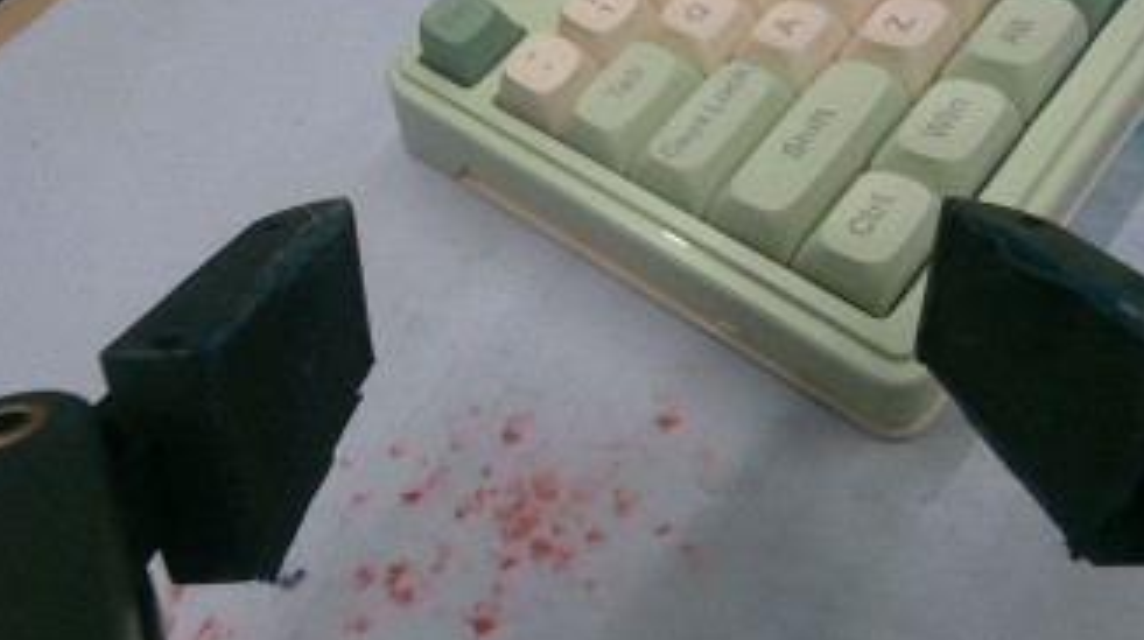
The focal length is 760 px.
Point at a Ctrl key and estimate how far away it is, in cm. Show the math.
Location: (865, 250)
Opposite edges: (835, 293), (915, 182)
Apparent span = sqrt((915 - 835)^2 + (293 - 182)^2) = 137 px
Physical span: about 2.2 cm
Distance from the camera = focal length * physical span / apparent span = 760 * 2.2 / 137 = 12.2 cm
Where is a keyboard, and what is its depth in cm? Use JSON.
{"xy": [750, 57], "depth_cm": 15.1}
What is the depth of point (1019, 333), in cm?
8.4
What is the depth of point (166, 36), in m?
0.28
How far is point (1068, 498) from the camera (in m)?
0.08
